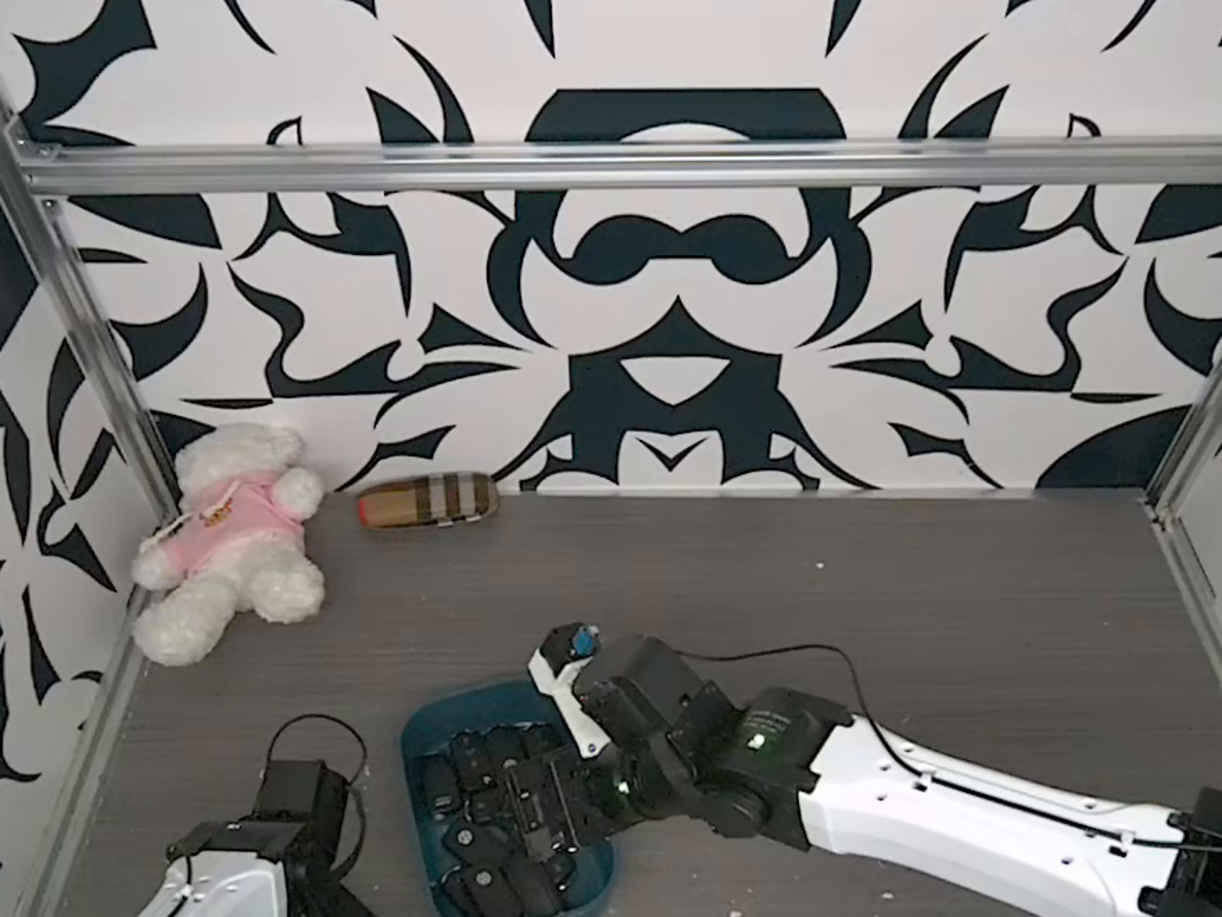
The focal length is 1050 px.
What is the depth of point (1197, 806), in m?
0.489
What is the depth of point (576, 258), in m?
1.039
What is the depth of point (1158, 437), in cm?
120.6
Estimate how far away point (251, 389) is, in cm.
114.6
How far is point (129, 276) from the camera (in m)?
1.037
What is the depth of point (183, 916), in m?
0.551
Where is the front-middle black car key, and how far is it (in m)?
(443, 785), 0.962 m
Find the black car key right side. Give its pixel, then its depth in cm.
(572, 824), 69.9 cm
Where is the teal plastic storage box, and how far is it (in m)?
(437, 715), 0.967 m
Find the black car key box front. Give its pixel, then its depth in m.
(473, 896), 0.891 m
